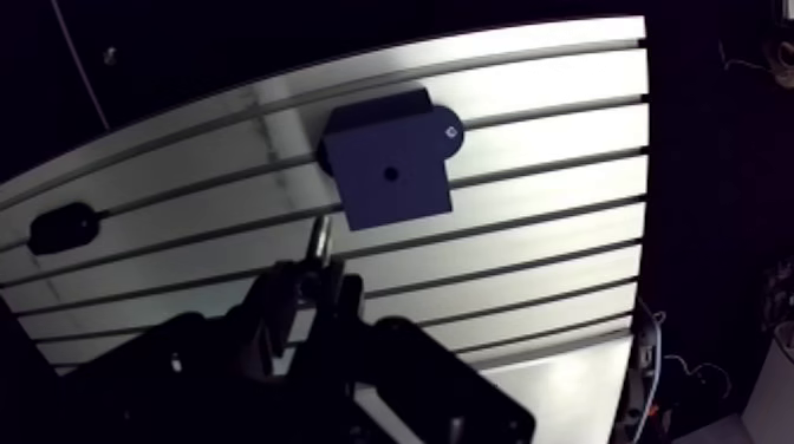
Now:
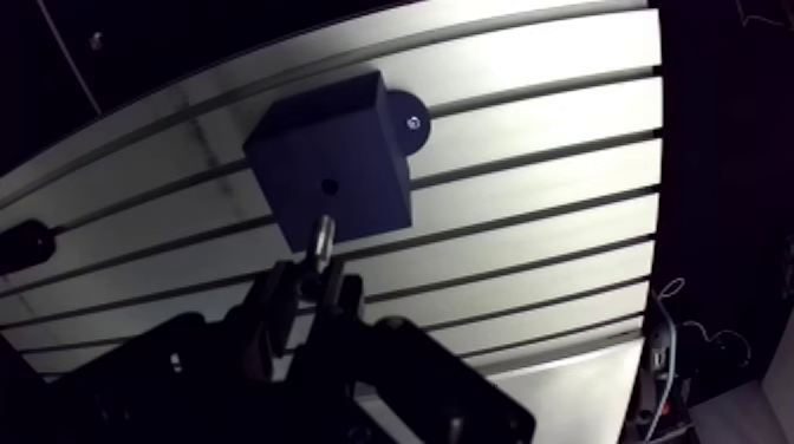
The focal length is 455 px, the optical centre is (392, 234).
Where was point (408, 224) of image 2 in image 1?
[450, 212]
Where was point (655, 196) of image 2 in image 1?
[641, 205]
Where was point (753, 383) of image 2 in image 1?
[733, 416]
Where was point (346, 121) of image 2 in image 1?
[410, 121]
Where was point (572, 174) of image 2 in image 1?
[573, 182]
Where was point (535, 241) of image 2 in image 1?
[541, 240]
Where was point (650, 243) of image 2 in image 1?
[637, 247]
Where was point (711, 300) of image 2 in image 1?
[692, 333]
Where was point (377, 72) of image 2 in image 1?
[424, 89]
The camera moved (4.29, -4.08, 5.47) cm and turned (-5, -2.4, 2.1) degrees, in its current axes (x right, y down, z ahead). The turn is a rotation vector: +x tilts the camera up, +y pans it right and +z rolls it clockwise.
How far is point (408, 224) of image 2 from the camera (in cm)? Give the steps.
Same point in image 1: (450, 212)
Lens distortion: small
With the camera's turn undone = (450, 212) rotated by (5, 2.4, -2.1) degrees = (468, 169)
Shift in x = 468 - 408 = 60 px
Pixels from centre = 468 - 392 = 76 px
Depth = (focal length · move right - pixels from centre · move ahead) / shift = (455 · 4.29 - 76 · 5.47) / 60 = (1951.95 - 415.72) / 60 = 1536.23 / 60 = 25.6 cm
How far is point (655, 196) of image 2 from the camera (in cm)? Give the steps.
Same point in image 1: (641, 205)
Lens distortion: too large to triangulate
Depth by eye ≈ 32.5 cm
